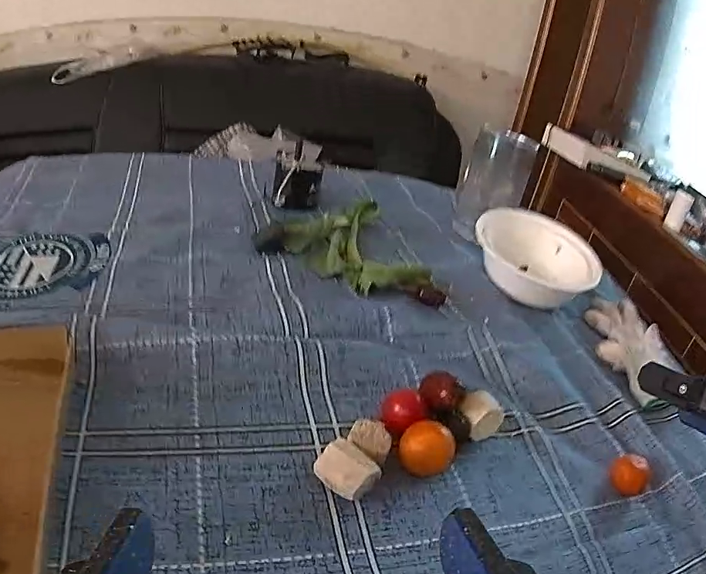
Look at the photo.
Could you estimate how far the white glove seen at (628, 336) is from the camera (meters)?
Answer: Roughly 0.458 meters
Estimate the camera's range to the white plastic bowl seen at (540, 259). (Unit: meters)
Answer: Roughly 0.545 meters
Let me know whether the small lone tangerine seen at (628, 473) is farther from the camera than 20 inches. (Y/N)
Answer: N
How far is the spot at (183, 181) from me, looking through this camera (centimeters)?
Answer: Roughly 58.4 centimeters
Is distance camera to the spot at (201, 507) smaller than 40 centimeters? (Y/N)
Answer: Y
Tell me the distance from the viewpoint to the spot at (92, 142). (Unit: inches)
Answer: Roughly 46.2 inches
